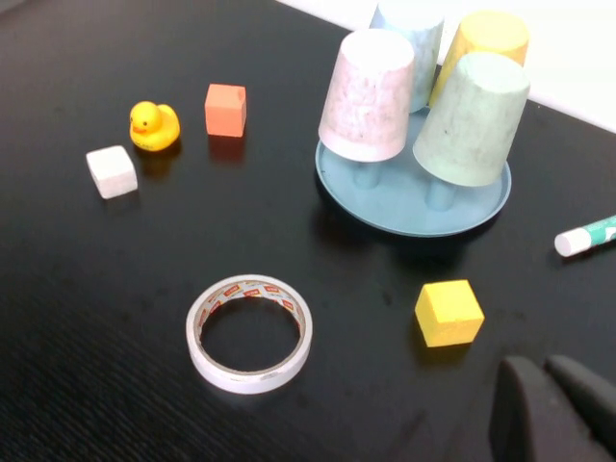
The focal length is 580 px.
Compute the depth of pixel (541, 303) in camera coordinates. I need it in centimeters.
48.1 cm
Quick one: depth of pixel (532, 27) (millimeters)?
659 mm
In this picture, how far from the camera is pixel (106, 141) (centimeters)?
57.9 cm
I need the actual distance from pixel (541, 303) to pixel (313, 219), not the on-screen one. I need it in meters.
0.204 m
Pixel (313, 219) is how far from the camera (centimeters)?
52.7 cm
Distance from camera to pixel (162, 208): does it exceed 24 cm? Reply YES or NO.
YES
